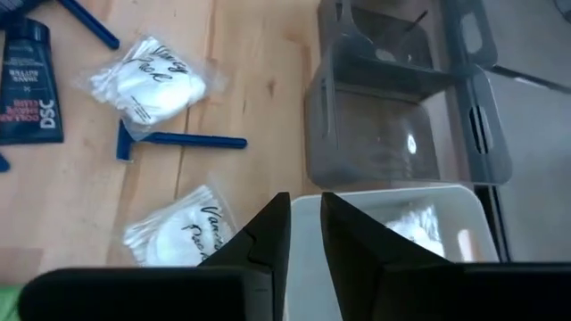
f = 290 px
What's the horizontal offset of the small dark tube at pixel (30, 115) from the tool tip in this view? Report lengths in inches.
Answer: 8.6 inches to the left, approximately.
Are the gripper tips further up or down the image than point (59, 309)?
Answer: In the image, the gripper tips appear further up.
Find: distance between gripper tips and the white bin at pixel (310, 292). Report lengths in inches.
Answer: About 7.5 inches from the white bin.
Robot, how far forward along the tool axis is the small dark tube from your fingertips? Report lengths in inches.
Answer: Close to 5.4 inches.
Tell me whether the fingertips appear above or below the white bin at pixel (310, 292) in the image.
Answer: The fingertips appear above the white bin at pixel (310, 292) in the image.
